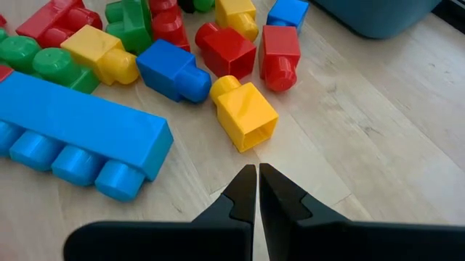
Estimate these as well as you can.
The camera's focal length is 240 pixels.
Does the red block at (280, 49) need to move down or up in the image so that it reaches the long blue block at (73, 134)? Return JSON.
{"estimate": "down"}
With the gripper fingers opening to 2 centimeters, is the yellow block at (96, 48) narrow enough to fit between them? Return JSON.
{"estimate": false}
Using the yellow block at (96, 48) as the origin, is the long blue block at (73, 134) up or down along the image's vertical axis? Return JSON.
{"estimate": "down"}
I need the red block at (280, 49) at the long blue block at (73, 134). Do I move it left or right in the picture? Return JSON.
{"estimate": "left"}
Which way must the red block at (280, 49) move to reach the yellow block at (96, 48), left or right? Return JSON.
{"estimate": "left"}
